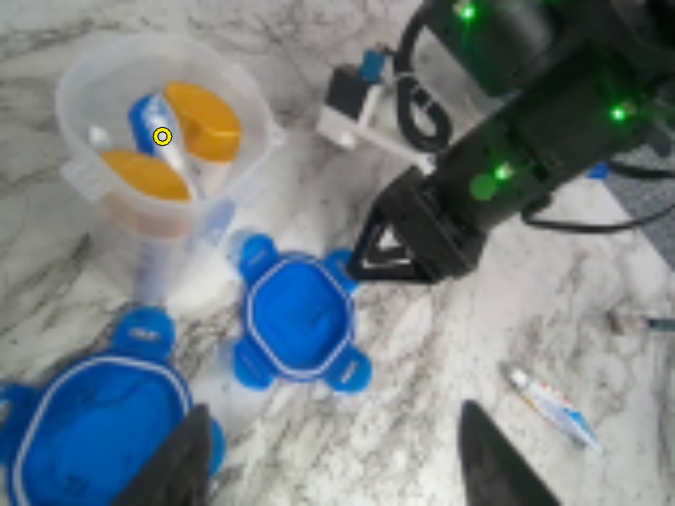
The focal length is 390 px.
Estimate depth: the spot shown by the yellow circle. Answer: 159mm
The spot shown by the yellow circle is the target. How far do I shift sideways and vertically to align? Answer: Left by 67mm / up by 39mm
